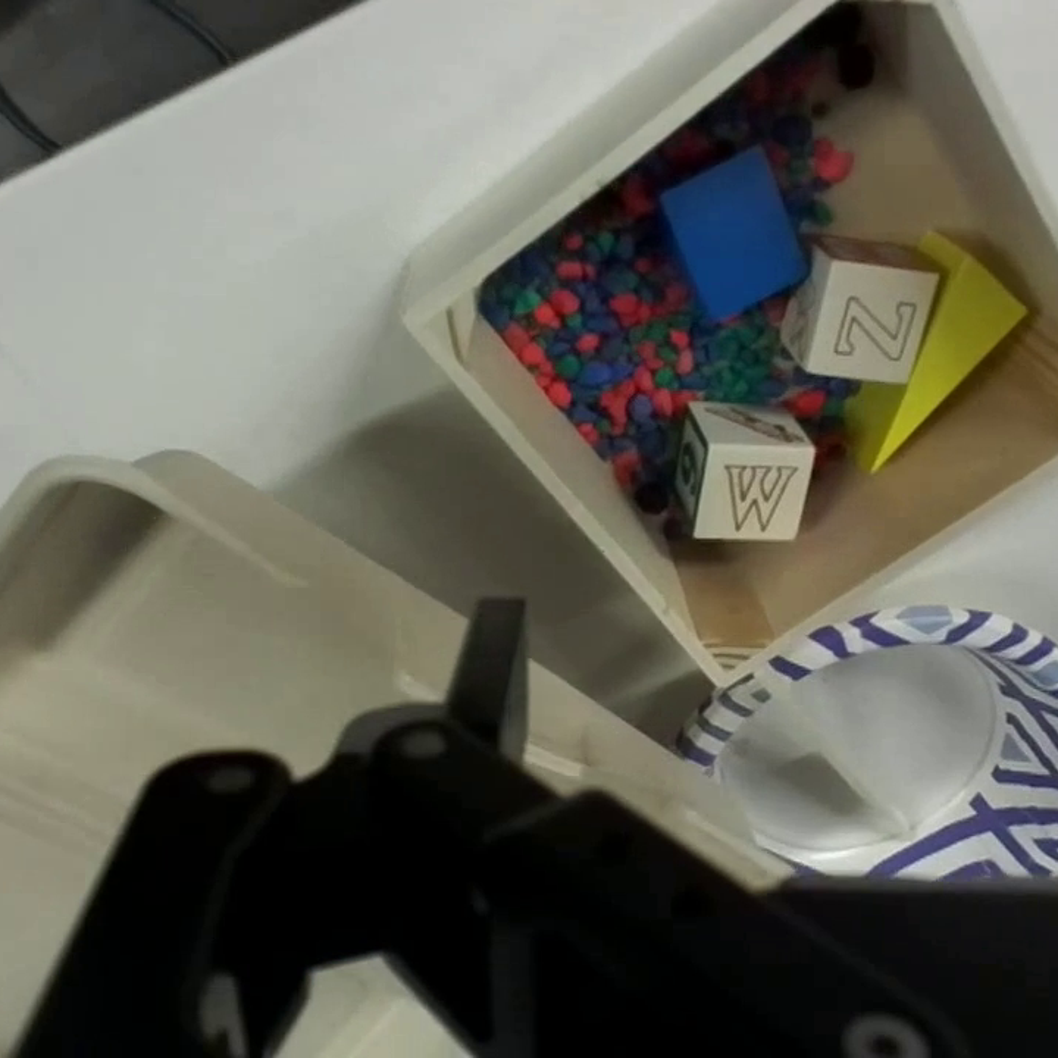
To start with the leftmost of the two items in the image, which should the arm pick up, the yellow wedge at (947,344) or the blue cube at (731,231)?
the blue cube

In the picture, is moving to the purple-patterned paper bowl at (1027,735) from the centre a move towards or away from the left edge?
away from

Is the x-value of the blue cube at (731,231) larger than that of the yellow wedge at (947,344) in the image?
no

